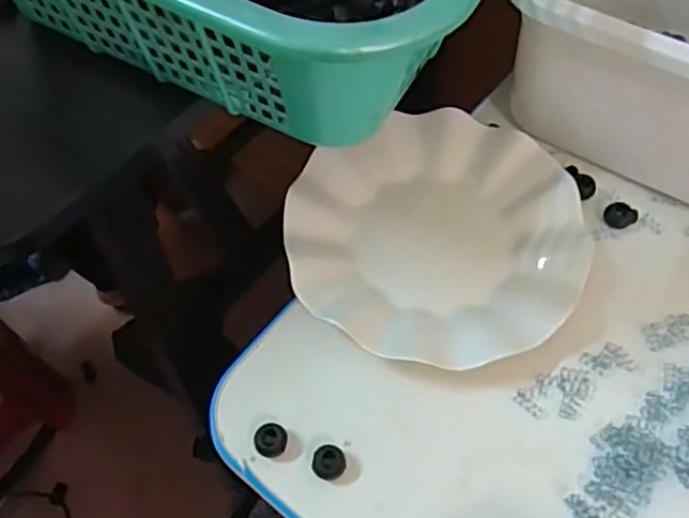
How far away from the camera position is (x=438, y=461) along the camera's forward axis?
1.167 ft

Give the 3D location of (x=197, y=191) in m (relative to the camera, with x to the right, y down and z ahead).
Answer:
(-0.117, -0.054, 0.521)

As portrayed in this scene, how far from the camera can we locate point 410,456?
14.08 inches

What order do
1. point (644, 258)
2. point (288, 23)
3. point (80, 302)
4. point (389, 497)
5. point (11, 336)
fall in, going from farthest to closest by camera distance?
point (80, 302) → point (11, 336) → point (644, 258) → point (389, 497) → point (288, 23)

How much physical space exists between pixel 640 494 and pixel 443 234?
7.29 inches

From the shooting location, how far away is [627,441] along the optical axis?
359mm

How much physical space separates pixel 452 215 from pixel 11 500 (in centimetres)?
84.7

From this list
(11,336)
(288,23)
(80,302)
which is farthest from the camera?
(80,302)

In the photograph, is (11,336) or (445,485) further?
(11,336)

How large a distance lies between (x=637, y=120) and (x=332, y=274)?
0.687 ft

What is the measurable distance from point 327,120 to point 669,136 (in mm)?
221

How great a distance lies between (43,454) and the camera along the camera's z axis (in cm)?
100.1

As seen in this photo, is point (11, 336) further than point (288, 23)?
Yes

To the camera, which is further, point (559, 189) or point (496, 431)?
point (559, 189)

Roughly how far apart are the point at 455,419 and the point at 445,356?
3.4 cm

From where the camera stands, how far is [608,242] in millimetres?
431

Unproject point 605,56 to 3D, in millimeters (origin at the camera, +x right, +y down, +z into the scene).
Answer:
(148, -115, 377)

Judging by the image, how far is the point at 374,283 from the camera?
40.5 centimetres

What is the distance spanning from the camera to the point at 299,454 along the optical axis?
1.166 feet

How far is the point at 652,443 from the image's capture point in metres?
0.357

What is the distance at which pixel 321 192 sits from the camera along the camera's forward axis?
0.428m

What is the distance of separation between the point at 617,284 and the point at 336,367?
0.608ft

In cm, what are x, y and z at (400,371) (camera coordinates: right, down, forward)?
(3.2, 6.5, 37.8)
